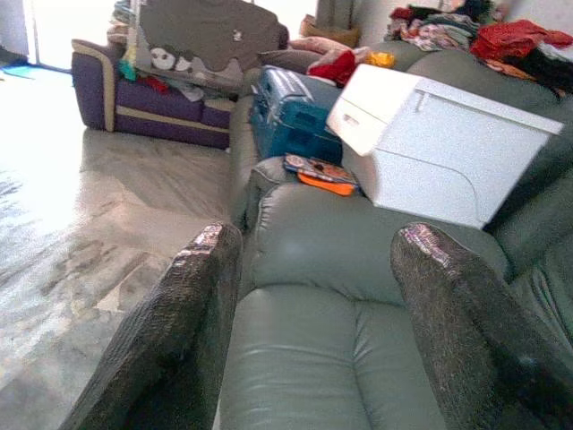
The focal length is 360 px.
The spot at column 282, row 408 is at a depth of 53.5 cm.
The camera is separated from the spot at column 59, row 319 by 102.8 cm.
The z-distance from the camera to the spot at column 377, row 335 is 70.9 cm.
In camera coordinates, the spot at column 482, row 279 has a depth of 7.0 cm.
The distance separating the spot at column 283, row 408 and the spot at column 482, row 279 is roughly 54.2 cm.
A straight line from the spot at column 431, row 130 to the spot at column 277, row 249 would be 41.3 cm long.
The spot at column 431, row 130 is at a depth of 77.7 cm.
